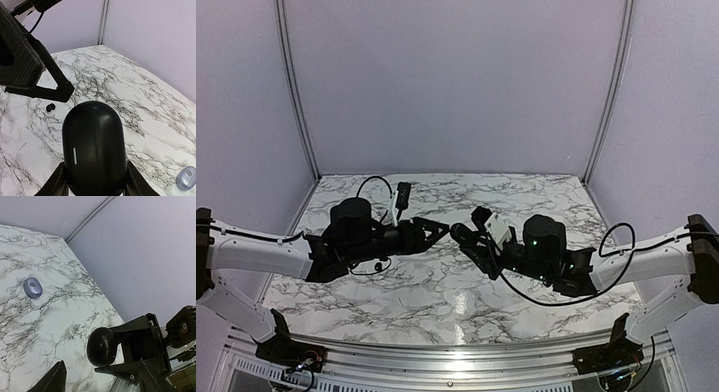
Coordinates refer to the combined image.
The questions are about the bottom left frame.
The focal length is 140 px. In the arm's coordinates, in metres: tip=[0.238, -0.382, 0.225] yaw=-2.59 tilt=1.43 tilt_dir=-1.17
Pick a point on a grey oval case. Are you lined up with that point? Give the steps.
Grey oval case: at (33, 287)
Going straight down, the gripper lands at: (18, 390)
Offset right in the picture ≈ -0.066 m (measured parallel to the ground, though from here the point appears right of the landing spot)
Offset up in the picture ≈ 0.244 m
Picture right, in the arm's axes = (cos(yaw), sin(yaw)) = (cos(-2.59), sin(-2.59)) = (-0.852, -0.524)
Picture up, in the arm's axes = (-sin(yaw), cos(yaw)) = (0.524, -0.852)
Move = offset right × picture right + offset up × picture up = -0.066 × (-0.852, -0.524) + 0.244 × (0.524, -0.852) = (0.184, -0.173) m
Goal = tip + move = (0.238, -0.382) + (0.184, -0.173) = (0.422, -0.555) m
Length of the move = √(0.184² + (-0.173)²) = 0.253 m
Lined up (within 0.02 m)? 0.253 ≥ 0.02, so no
